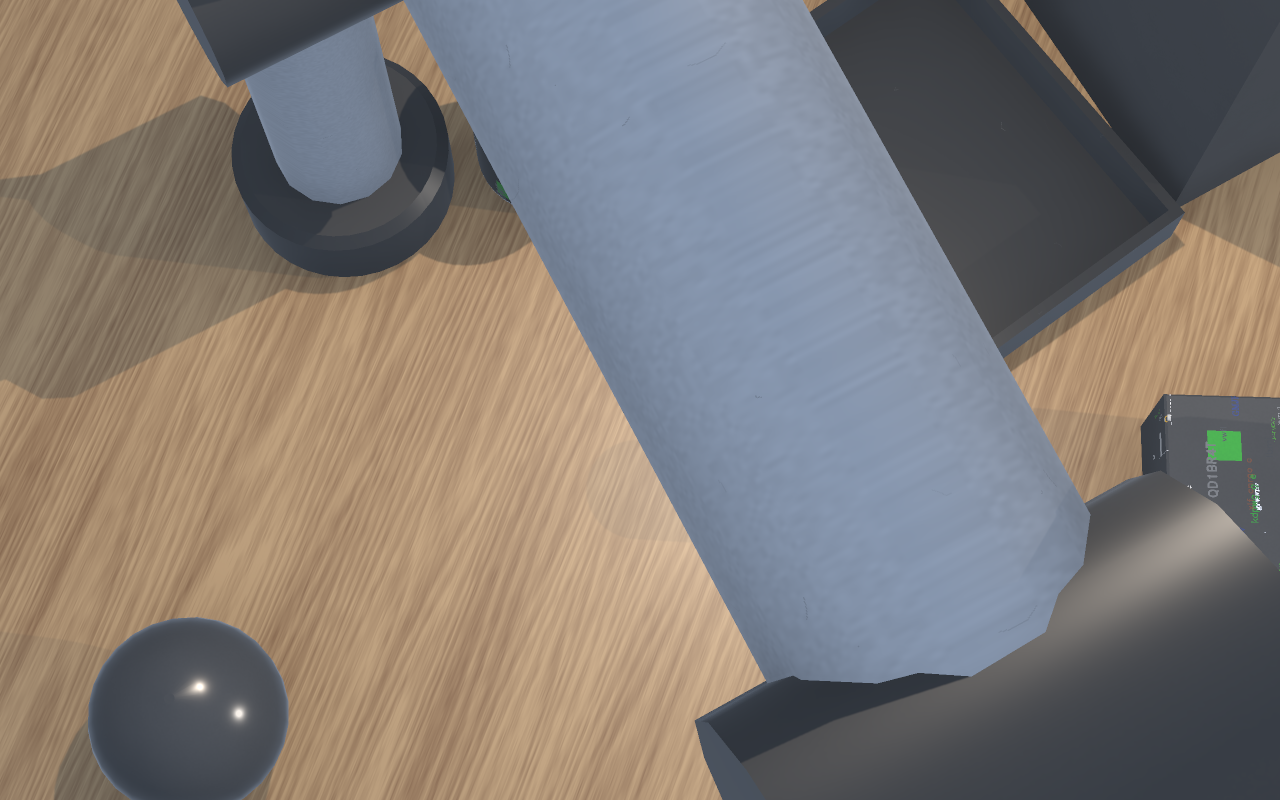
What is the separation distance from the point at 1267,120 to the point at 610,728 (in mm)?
319

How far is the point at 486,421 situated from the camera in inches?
32.93

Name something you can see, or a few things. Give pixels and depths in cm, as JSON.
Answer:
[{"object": "ball", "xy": [188, 713], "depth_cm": 73.8}]

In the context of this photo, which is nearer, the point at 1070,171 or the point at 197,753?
the point at 197,753

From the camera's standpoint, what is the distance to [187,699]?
73.9 centimetres

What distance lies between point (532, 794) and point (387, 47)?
0.964ft

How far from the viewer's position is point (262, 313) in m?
0.849

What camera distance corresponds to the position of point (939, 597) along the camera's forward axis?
0.881ft

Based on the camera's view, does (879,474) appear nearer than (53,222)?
Yes

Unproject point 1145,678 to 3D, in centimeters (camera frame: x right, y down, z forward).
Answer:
(5.8, 3.2, 26.3)

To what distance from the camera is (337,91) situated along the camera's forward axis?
0.742 meters

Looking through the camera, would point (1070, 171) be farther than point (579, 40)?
Yes

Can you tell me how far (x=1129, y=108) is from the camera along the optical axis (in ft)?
2.780

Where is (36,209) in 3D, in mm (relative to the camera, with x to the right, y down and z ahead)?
(-228, -72, 862)

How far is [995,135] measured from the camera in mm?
867

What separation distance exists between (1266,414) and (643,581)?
22.6 centimetres

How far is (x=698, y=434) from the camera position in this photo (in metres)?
0.280

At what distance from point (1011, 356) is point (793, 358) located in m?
0.583
